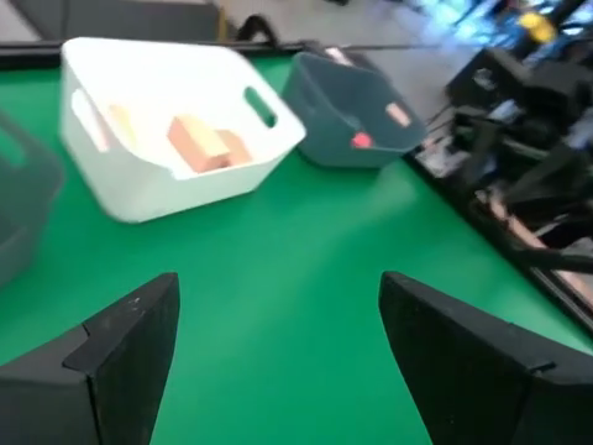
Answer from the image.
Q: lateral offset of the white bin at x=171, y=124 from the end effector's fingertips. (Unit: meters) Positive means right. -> -0.079
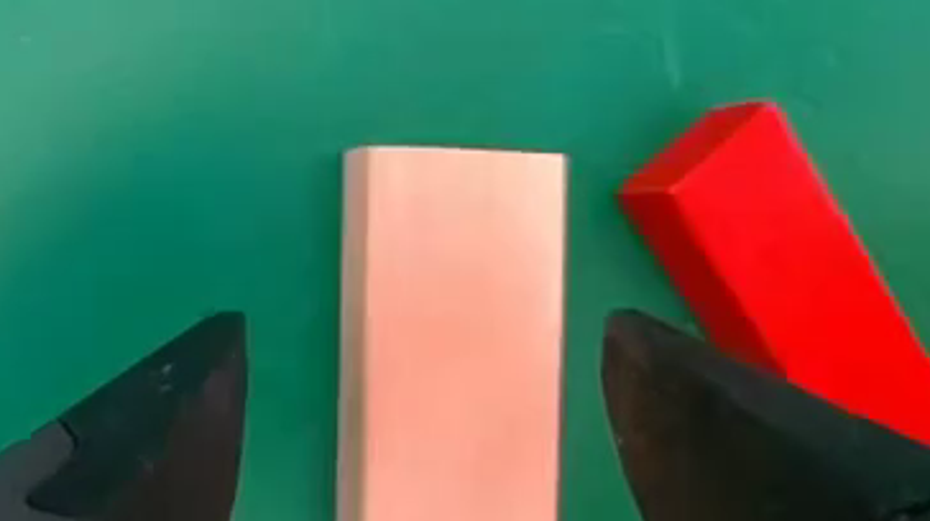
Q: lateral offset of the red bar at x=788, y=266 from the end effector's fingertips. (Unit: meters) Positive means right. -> +0.059
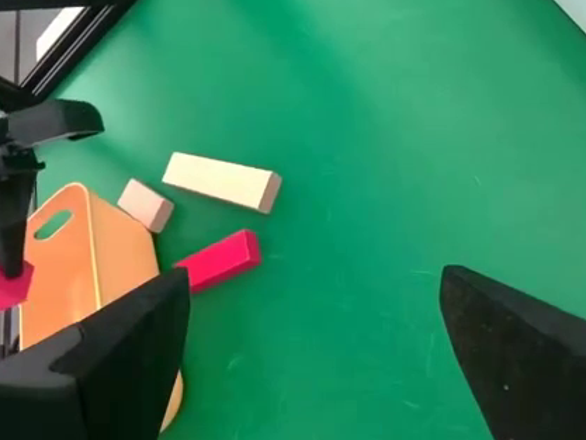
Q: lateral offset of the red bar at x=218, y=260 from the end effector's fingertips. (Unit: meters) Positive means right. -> -0.048
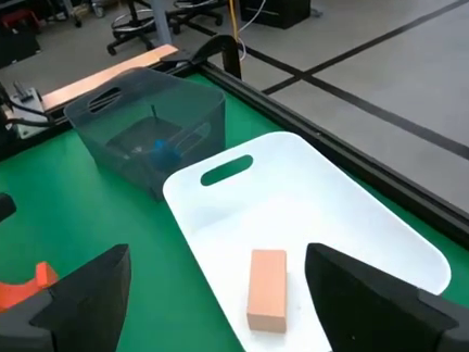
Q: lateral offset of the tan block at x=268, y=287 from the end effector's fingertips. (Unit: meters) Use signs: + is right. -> +0.058
